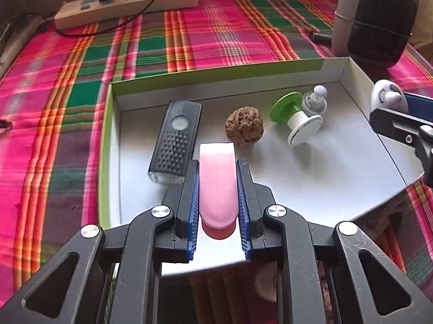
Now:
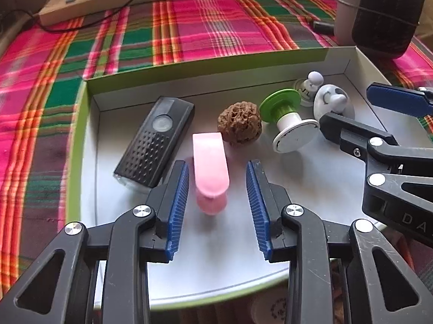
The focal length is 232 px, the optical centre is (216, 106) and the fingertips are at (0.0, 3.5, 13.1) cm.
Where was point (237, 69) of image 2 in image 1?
[243, 77]
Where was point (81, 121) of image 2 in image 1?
[108, 120]
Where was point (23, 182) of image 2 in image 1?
[47, 173]
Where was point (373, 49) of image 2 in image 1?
[367, 58]
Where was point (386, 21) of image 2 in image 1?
[379, 34]
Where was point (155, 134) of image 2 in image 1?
[176, 132]
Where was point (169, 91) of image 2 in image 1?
[184, 95]
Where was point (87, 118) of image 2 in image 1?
[112, 117]
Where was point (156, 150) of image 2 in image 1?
[181, 145]
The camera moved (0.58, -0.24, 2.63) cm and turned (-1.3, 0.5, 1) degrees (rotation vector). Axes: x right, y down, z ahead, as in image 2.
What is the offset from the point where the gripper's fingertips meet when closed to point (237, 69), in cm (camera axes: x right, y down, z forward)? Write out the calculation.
Match in image 1: (243, 77)
Lens distortion: small
Corrected for the turn = (243, 77) rotated by (1.3, -0.5, -1) degrees = (240, 71)
Disparity in x = 240 - 237 = 3 px, too small to triangulate
Depth by eye ≈ 17.6 cm
Right of the camera = (x - centre x) × depth / focal length = (237 - 216) × 17.6 / 232 = 1.6 cm
Down from the camera = (y - centre y) × depth / focal length = (69 - 106) × 17.6 / 232 = -2.8 cm
Offset = (right, down, depth) - fingertips = (1.6, -2.8, 17.6) - (0.0, 3.5, 13.1) = (1.6, -6.3, 4.5) cm
If I closed now, would that point be between the fingertips? no
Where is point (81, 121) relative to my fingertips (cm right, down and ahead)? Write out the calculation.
Match in image 1: (108, 120)
Lens distortion: too large to triangulate
Depth by eye ≈ 12.8 cm
Right of the camera ≈ -8.5 cm
Down from the camera ≈ 0.9 cm
Offset = (right, down, depth) - fingertips = (-8.5, 0.9, 12.8) - (0.0, 3.5, 13.1) = (-8.5, -2.6, -0.3) cm
If I closed now, would that point be between the fingertips? no
